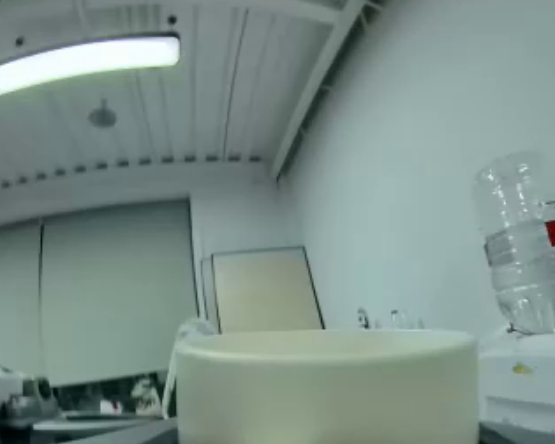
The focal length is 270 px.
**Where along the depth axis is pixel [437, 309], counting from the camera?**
98.6 centimeters

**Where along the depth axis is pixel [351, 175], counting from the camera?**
178.5 centimeters

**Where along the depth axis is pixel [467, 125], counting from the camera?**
91.0 centimeters

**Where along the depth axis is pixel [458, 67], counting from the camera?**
94.1 centimeters

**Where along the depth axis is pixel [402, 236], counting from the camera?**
126.3 centimeters

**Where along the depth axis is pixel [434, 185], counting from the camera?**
107.3 centimeters

